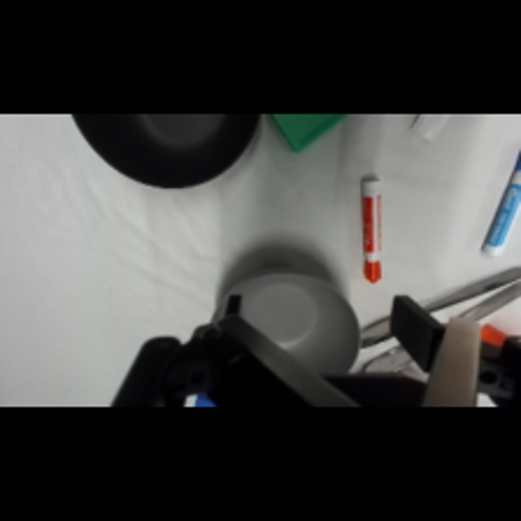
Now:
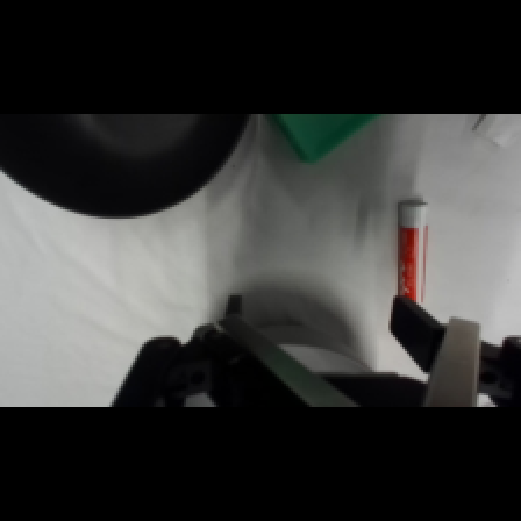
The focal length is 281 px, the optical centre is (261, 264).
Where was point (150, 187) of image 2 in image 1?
[189, 169]
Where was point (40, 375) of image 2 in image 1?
[101, 312]
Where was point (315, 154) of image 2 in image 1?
[300, 146]
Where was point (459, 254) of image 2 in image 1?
[405, 216]
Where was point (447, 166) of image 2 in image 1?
[394, 153]
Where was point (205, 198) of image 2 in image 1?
[224, 177]
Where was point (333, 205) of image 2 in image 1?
[315, 182]
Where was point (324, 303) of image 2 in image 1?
[310, 254]
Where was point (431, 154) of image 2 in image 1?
[382, 145]
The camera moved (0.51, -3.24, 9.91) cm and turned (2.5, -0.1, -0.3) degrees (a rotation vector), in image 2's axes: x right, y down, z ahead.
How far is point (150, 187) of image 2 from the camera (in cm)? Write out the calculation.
Same point in image 1: (189, 169)
Lens distortion: small
With the camera's turn undone = (189, 169) rotated by (-2.5, 0.1, 0.3) degrees = (191, 182)
Shift in x = 191 − 150 = 41 px
Pixels from centre = 191 − 261 = -70 px
Depth = (focal length × move right − pixels from centre × move ahead) ÷ shift = (281 × 0.51 − (-70) × 9.91) ÷ 41 = (143.31 − (-693.7)) ÷ 41 = 837.01 ÷ 41 = 20.4 cm
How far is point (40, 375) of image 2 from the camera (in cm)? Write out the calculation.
Same point in image 1: (101, 312)
Lens distortion: small
With the camera's turn undone = (101, 312) rotated by (-2.5, 0.1, 0.3) degrees = (100, 324)
Shift in x = 100 − 40 = 60 px
Pixels from centre = 100 − 261 = -161 px
Depth = (focal length × move right − pixels from centre × move ahead) ÷ shift = (281 × 0.51 − (-161) × 9.91) ÷ 60 = (143.31 − (-1595.51)) ÷ 60 = 1738.82 ÷ 60 = 29.0 cm
